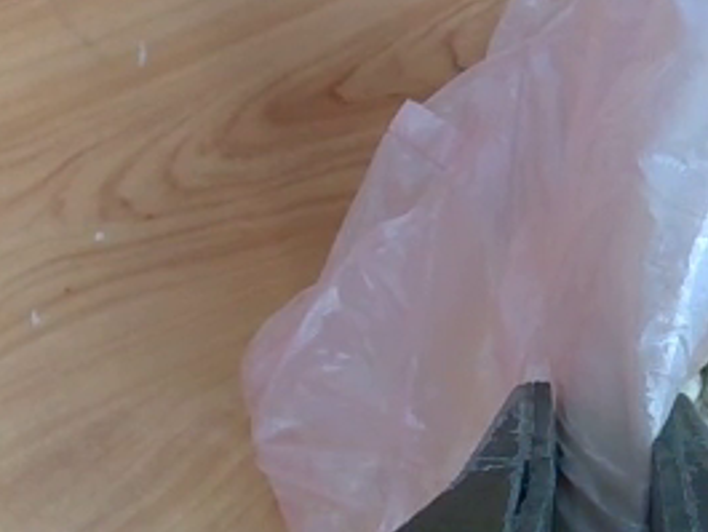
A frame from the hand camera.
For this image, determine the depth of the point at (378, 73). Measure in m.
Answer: 0.376 meters.
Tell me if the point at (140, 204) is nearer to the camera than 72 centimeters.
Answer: Yep.
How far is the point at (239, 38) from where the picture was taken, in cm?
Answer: 37.1 centimeters.
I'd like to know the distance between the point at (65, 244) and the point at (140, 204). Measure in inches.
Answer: 0.9 inches.
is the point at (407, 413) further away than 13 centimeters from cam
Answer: Yep.
